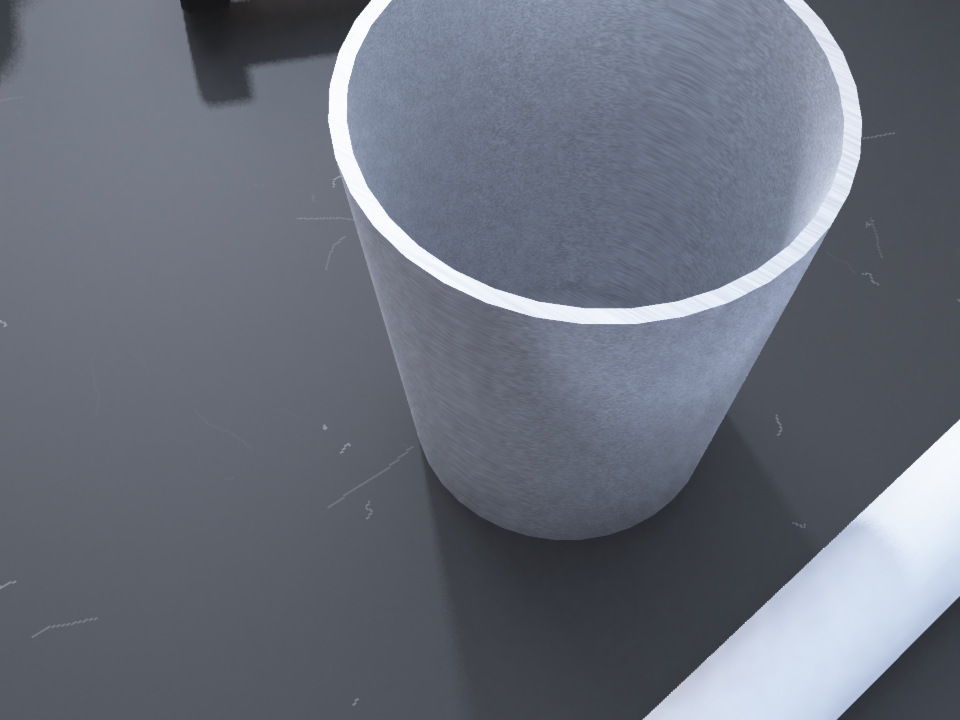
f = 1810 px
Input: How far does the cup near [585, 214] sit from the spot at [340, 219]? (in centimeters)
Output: Best guess: 6.4 cm.
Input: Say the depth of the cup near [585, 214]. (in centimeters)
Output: The cup near [585, 214] sits about 38.4 cm away.
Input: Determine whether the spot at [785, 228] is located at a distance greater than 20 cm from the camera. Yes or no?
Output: yes
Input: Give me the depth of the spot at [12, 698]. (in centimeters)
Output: The depth is 35.2 cm.
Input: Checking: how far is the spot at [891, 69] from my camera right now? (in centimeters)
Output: Close to 44.5 cm.
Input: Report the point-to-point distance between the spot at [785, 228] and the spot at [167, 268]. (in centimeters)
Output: Approximately 14.8 cm.
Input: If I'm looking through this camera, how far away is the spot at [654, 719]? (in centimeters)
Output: 33.0 cm or so.
